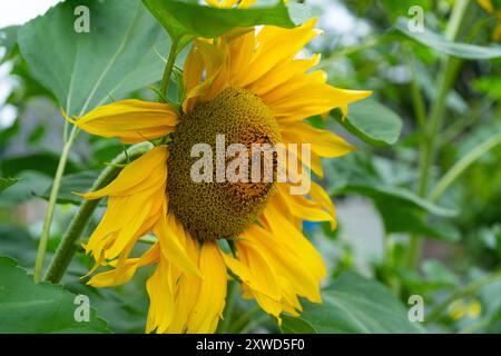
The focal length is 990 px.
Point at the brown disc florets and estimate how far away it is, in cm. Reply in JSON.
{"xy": [224, 195], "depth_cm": 73.4}
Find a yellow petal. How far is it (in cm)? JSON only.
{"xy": [129, 120], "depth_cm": 68.2}
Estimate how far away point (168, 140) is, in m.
0.718
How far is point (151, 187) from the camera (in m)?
0.701
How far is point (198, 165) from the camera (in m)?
0.717
